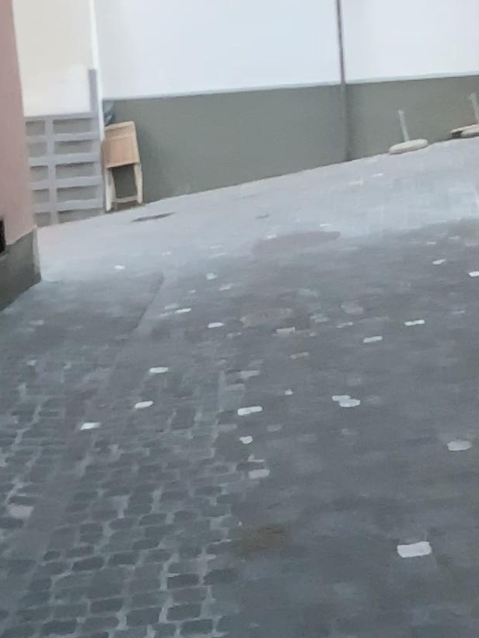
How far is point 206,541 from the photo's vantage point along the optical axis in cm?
386

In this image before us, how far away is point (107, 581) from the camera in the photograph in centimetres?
366

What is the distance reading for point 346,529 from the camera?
149 inches

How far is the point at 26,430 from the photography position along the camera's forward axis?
16.6 ft
